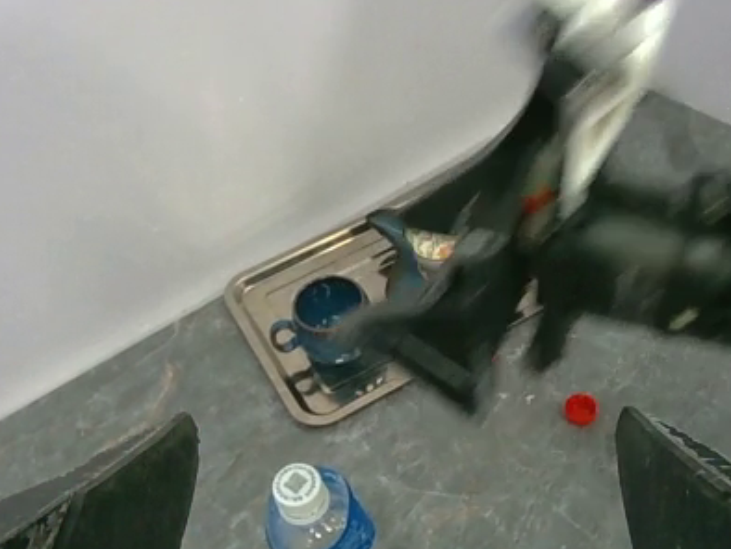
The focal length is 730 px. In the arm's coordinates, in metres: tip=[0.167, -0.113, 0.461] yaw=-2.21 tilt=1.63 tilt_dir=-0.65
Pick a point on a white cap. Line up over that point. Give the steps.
White cap: pixel (297, 488)
Spot straight below the gripper: below the image
Offset right in the image ≈ -0.099 m
Offset up in the image ≈ 0.137 m
Image right, in the arm's axes = (cos(yaw), sin(yaw)) = (cos(-2.21), sin(-2.21)) = (-0.597, -0.803)
Image up, in the arm's axes = (-sin(yaw), cos(yaw)) = (0.803, -0.597)
Move = offset right × image right + offset up × image up = -0.099 × (-0.597, -0.803) + 0.137 × (0.803, -0.597) = (0.169, -0.002) m
Target = tip + move = (0.167, -0.113) + (0.169, -0.002) = (0.336, -0.115) m
Length of the move = √(0.169² + (-0.002)²) = 0.169 m
Lined up before moving (within 0.02 m)? 0.169 ≥ 0.02, so no
